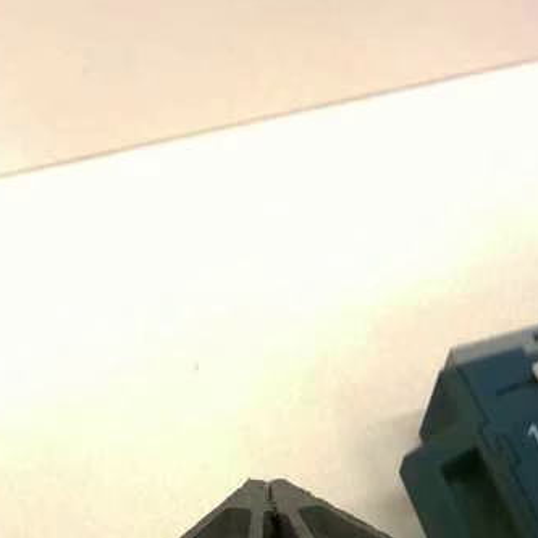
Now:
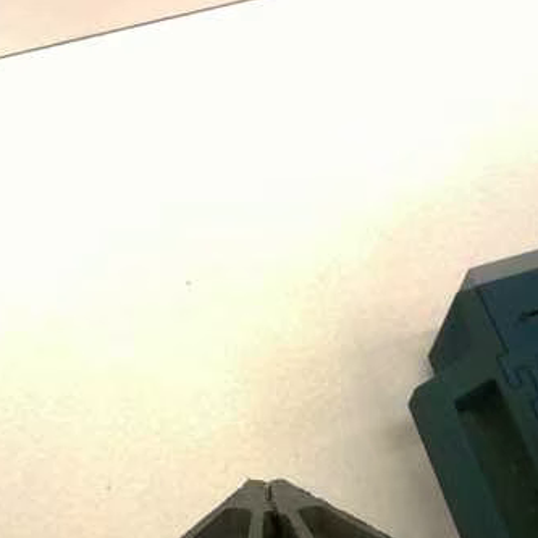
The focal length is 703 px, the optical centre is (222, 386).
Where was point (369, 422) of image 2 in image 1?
[364, 493]
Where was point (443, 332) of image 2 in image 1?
[430, 407]
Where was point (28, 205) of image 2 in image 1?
[50, 297]
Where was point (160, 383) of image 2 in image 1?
[169, 457]
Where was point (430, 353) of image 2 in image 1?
[420, 428]
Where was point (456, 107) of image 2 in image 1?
[439, 211]
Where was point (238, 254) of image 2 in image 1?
[242, 340]
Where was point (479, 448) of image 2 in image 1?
[465, 510]
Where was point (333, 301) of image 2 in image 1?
[330, 382]
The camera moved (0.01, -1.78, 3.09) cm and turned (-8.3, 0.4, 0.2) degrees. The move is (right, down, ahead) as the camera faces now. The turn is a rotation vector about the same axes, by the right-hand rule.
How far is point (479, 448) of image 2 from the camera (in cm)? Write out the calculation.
In image 1: (465, 510)
Lens distortion: small
Without the rotation = (465, 510) rotated by (8.3, -0.4, -0.2) degrees = (456, 406)
Parallax in y = 406 - 448 = -42 px
Pixels from centre = 406 - 386 = 20 px
Depth = (focal length × move down - pixels from centre × move ahead) / parallax = (703 × (-1.78) - 20 × 3.09) / (-42) = (-1251.34 - 61.8) / (-42) = -1313.14 / (-42) = 31.3 cm
